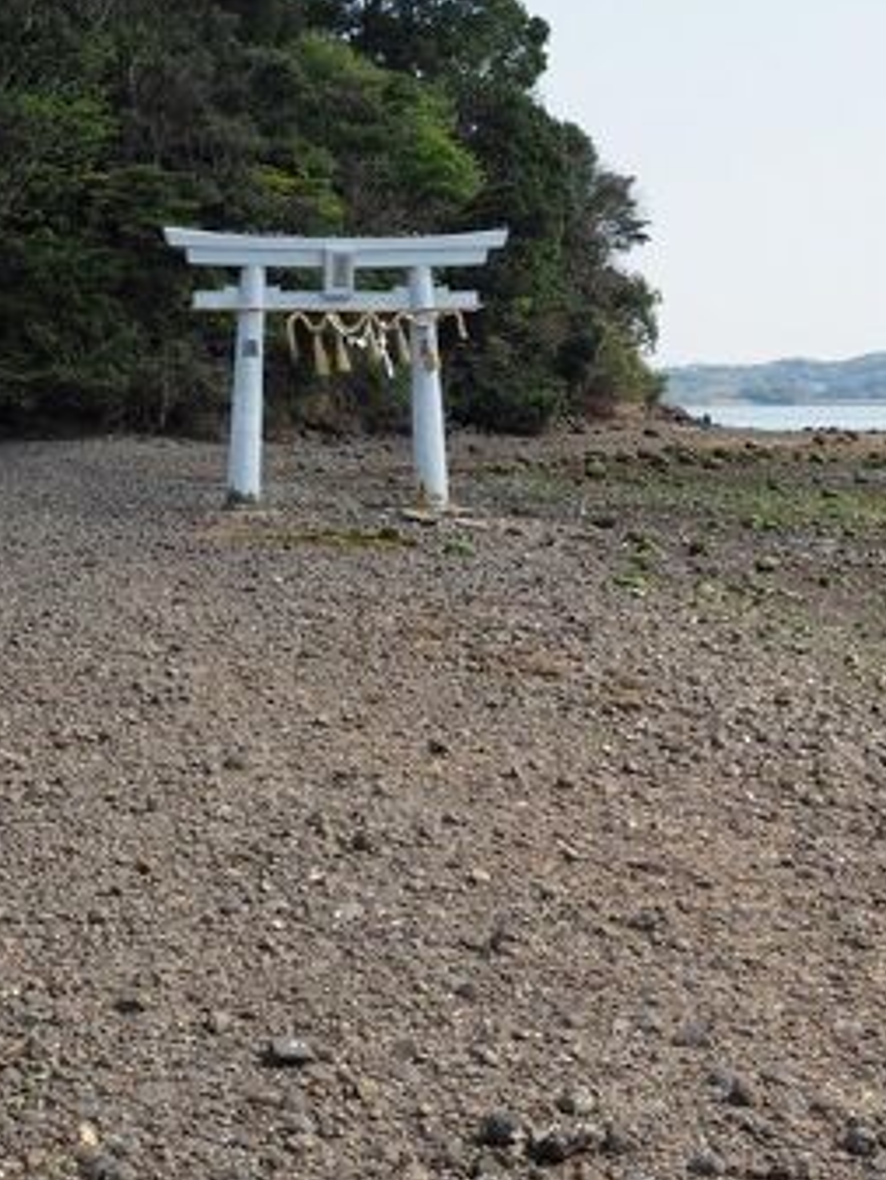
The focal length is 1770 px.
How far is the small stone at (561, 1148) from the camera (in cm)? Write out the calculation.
Edge pixels: (525, 1155), (608, 1131)
Physical span ≈ 24.6 cm
Span in pixels = √((608 - 525)² + (1155 - 1131)²) = 86 px
Distance from the camera = focal length × physical span / span in pixels = 1770 × 24.6 / 86 = 506.3 cm
